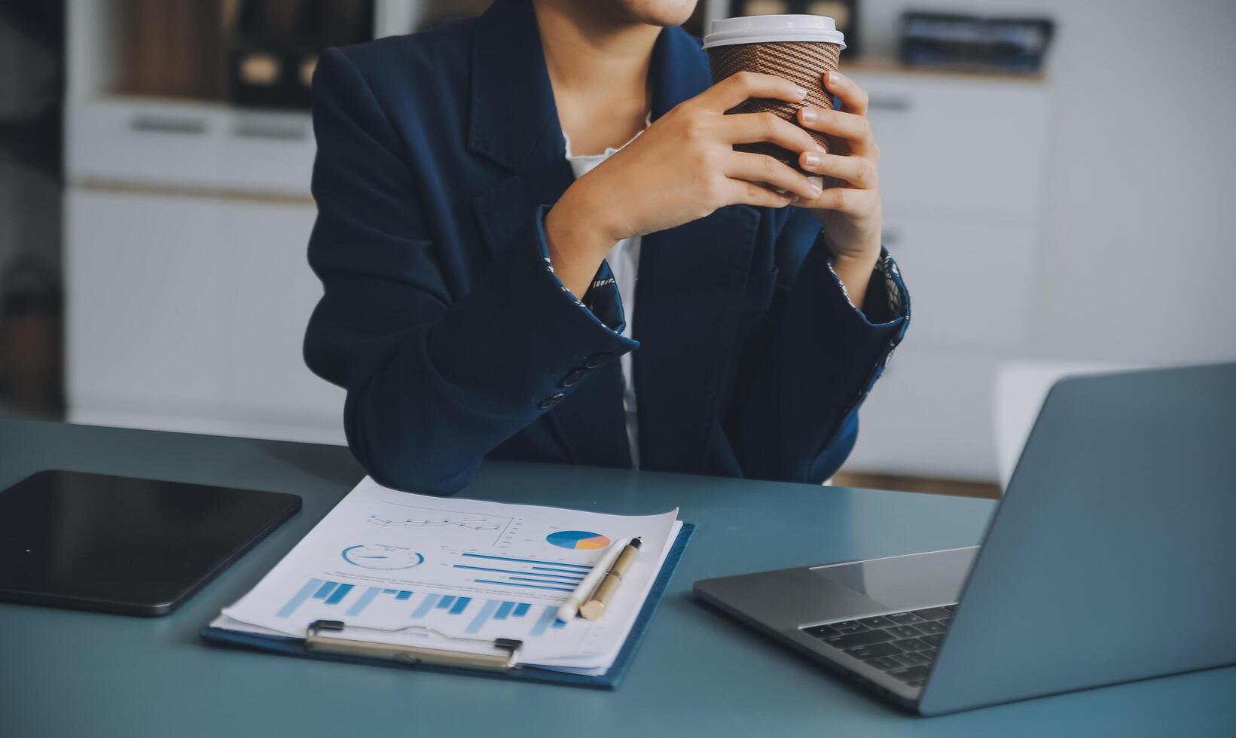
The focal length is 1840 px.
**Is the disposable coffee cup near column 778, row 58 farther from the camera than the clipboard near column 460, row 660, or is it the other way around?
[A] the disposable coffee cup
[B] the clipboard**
[A] the disposable coffee cup

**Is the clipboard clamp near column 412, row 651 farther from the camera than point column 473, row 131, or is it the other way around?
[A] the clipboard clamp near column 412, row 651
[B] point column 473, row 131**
[B] point column 473, row 131

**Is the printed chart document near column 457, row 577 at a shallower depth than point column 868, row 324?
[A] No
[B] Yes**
[B] Yes

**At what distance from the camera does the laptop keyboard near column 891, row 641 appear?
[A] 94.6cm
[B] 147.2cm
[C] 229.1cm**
[A] 94.6cm

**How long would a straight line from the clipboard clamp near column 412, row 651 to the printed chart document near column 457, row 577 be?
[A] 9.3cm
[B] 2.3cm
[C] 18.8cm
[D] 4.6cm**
[A] 9.3cm

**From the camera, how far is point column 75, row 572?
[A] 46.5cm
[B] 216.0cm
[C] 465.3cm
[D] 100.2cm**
[D] 100.2cm

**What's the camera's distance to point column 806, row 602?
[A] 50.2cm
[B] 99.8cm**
[B] 99.8cm

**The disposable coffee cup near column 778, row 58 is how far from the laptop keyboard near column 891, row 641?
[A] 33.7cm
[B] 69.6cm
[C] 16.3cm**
[A] 33.7cm

